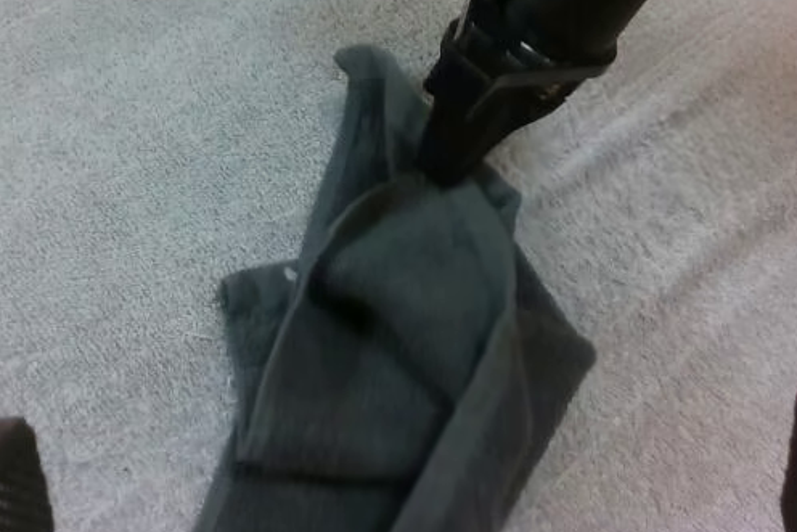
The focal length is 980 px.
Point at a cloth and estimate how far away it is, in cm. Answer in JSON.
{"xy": [412, 367], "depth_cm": 40.9}
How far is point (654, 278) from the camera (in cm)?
45.8
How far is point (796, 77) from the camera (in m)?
0.54
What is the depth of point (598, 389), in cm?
42.5
